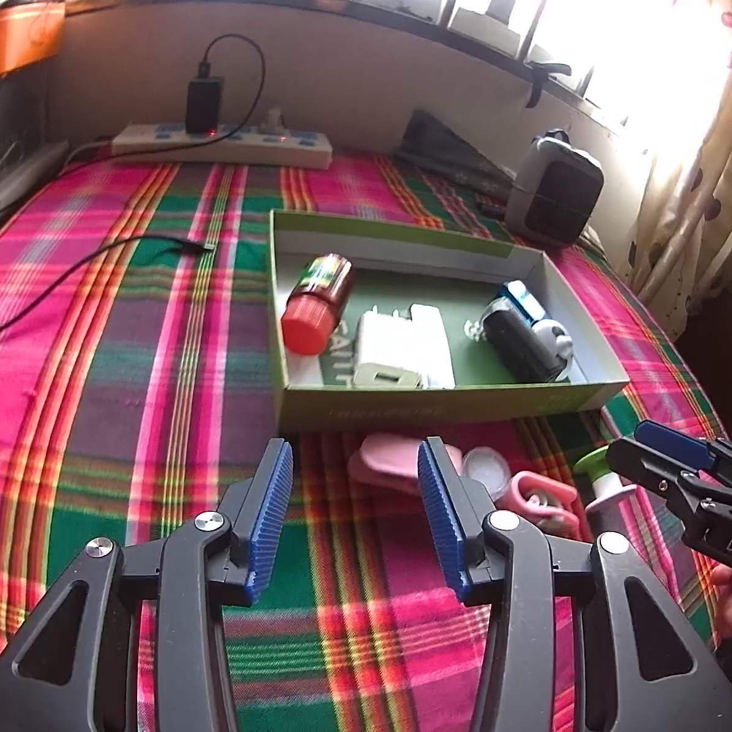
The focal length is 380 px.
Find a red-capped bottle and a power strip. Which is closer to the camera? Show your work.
Red-capped bottle: pixel (314, 311), depth ≈ 18.8 cm
Power strip: pixel (143, 141), depth ≈ 31.8 cm
Depths: 18.8 < 31.8
Closer to the camera: red-capped bottle
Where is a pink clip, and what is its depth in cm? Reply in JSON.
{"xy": [542, 500], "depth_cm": 16.4}
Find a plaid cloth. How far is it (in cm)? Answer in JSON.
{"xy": [115, 414], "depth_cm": 15.2}
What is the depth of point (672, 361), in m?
0.341
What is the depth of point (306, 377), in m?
0.193
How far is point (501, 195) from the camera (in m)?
0.490
